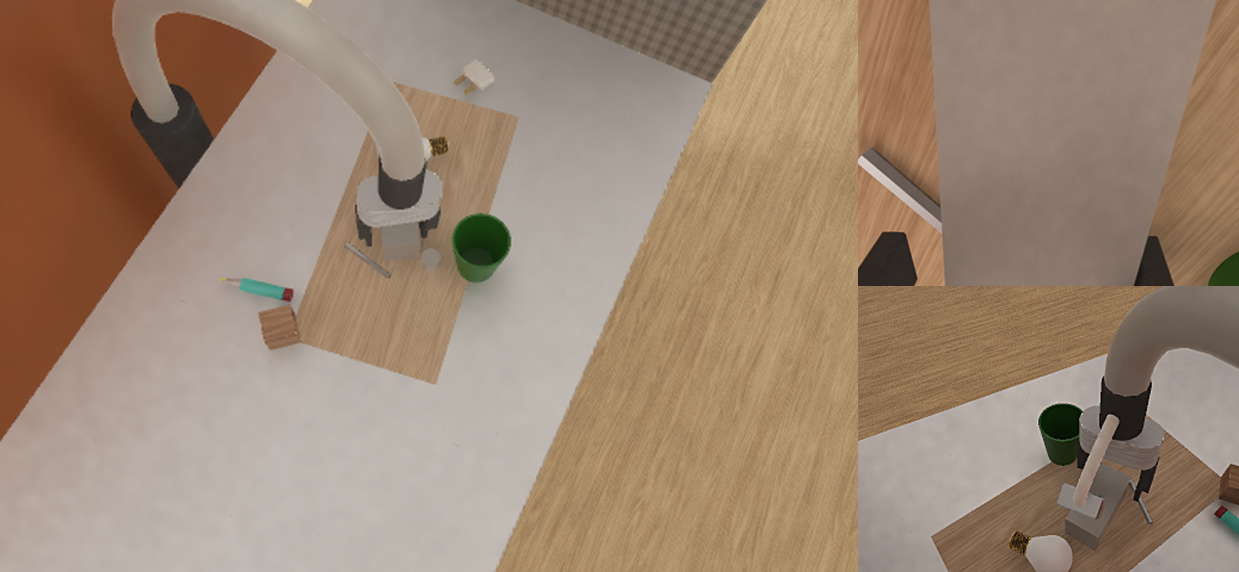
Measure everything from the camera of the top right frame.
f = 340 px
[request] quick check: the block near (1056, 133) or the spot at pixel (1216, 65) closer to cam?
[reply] Looks like the block near (1056, 133).
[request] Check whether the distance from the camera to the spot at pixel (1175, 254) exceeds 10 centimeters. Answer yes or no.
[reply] Yes
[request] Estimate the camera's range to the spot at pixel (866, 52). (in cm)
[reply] Close to 12.0 centimeters.
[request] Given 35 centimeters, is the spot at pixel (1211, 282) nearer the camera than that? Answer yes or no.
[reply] Yes
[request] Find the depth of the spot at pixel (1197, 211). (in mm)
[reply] I'd estimate 135 millimeters.
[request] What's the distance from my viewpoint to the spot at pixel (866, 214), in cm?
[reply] The spot at pixel (866, 214) sits about 15.3 centimeters away.
